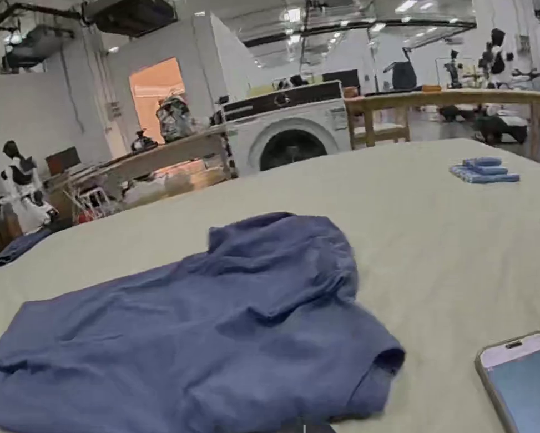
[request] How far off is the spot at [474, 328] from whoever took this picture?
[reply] 23.3 centimeters
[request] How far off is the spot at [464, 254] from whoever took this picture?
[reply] 34.6 centimeters
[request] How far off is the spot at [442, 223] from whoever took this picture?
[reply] 43.4 centimeters
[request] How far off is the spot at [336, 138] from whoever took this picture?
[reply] 156.0 centimeters
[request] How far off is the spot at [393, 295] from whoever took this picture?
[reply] 31.1 centimeters
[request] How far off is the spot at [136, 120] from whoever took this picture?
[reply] 636.3 centimeters
